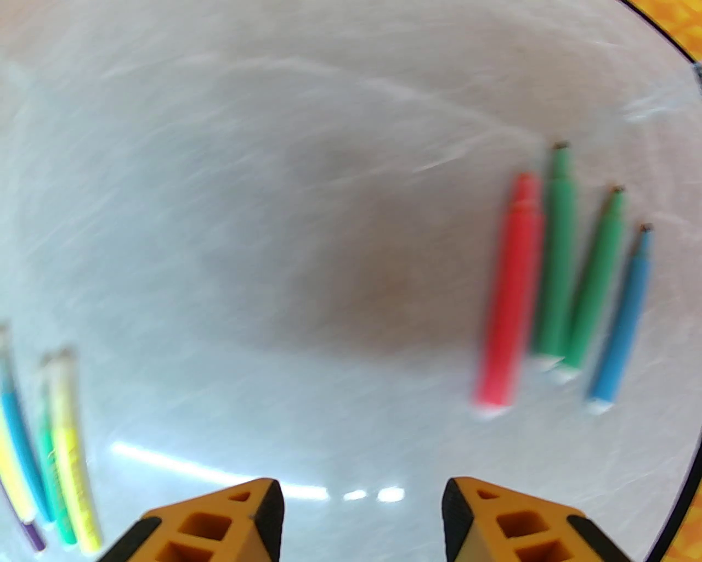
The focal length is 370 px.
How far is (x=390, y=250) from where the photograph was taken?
6.42 inches

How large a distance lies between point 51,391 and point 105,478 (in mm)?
58

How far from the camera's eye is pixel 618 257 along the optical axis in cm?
17.8

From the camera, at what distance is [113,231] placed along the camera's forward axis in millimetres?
148

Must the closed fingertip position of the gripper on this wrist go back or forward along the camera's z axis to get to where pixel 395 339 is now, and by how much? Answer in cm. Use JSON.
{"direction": "forward", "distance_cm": 7.5}

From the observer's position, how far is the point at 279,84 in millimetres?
154

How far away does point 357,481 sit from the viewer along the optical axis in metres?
0.167

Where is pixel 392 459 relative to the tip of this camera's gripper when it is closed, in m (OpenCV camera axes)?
(0.016, 0.027, 0.078)

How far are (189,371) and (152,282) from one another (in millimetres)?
45

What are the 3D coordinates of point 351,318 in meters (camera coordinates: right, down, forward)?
(-0.002, 0.007, 0.163)

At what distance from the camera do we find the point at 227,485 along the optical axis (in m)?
0.160

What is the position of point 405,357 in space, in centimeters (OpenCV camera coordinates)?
(2.3, 2.5, 16.6)

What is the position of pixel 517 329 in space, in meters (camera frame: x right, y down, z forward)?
(0.074, 0.012, 0.158)

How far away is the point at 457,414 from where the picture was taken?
17.0cm

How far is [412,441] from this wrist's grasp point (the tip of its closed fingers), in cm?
8.5

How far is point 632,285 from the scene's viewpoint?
0.172m

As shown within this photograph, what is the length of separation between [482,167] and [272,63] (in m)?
0.119

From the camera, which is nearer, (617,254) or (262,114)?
(262,114)

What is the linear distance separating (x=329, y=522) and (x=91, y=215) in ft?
0.660

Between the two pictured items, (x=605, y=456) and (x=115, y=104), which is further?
(x=605, y=456)

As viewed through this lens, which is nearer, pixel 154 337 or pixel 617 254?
pixel 154 337

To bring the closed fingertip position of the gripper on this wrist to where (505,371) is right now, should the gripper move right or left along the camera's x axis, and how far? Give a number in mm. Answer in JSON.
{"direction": "right", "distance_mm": 67}

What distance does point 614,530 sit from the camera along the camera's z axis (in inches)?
7.68

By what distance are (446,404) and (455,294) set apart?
0.053 meters

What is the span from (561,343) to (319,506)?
0.479 ft
